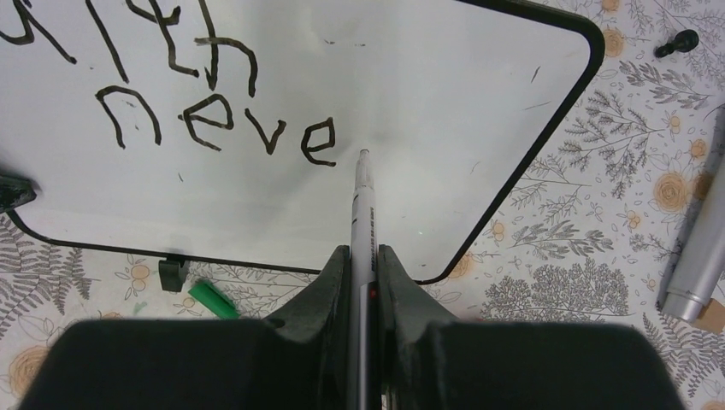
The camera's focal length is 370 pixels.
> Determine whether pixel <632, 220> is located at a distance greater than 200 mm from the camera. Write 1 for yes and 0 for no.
1
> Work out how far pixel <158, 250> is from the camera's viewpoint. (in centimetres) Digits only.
26.0
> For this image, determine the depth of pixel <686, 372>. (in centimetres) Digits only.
36.5
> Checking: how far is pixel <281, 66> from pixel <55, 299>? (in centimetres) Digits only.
25.8
